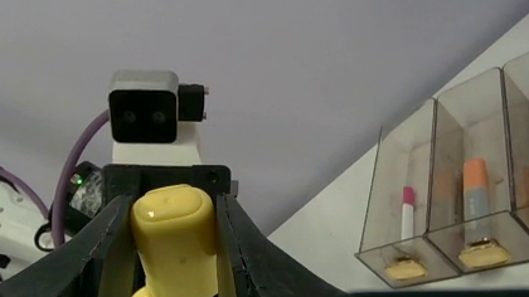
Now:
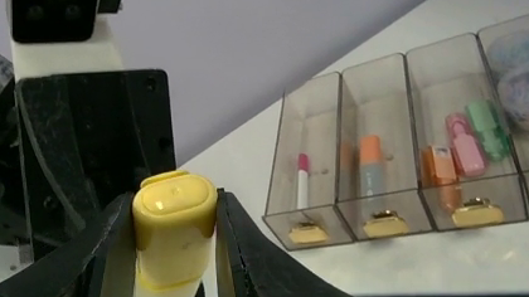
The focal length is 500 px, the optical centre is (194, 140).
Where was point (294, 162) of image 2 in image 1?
[398, 197]
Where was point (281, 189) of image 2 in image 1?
[383, 225]
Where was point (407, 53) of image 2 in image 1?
[504, 66]
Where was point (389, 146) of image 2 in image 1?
[498, 168]
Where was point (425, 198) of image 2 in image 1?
[521, 219]
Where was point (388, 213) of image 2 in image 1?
[486, 240]
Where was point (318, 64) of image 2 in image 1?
[426, 93]
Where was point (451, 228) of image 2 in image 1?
out of view
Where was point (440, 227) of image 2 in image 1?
out of view
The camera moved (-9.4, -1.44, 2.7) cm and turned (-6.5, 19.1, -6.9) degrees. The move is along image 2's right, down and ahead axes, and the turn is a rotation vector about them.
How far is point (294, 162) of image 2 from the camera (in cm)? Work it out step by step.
Same point in image 1: (398, 197)
Lens distortion: small
With the camera's turn undone = (398, 197) rotated by (6.5, -19.1, 6.9) degrees = (216, 150)
Disparity in x = 216 - 294 = -78 px
Pixels from centre = 216 - 194 = 22 px
Depth = (focal length · move right - pixels from centre · move ahead) / disparity = (500 · (-9.4) - 22 · 2.7) / (-78) = (-4700 - 59.4) / (-78) = -4759.4 / (-78) = 61.0 cm
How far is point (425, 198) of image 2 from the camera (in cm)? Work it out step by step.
Same point in image 1: (521, 219)
Lens distortion: small
With the camera's turn undone = (521, 219) rotated by (6.5, -19.1, 6.9) degrees = (311, 178)
Disparity in x = 311 - 425 = -114 px
Pixels from centre = 311 - 194 = 117 px
Depth = (focal length · move right - pixels from centre · move ahead) / disparity = (500 · (-9.4) - 117 · 2.7) / (-114) = (-4700 - 315.9) / (-114) = -5015.9 / (-114) = 44.0 cm
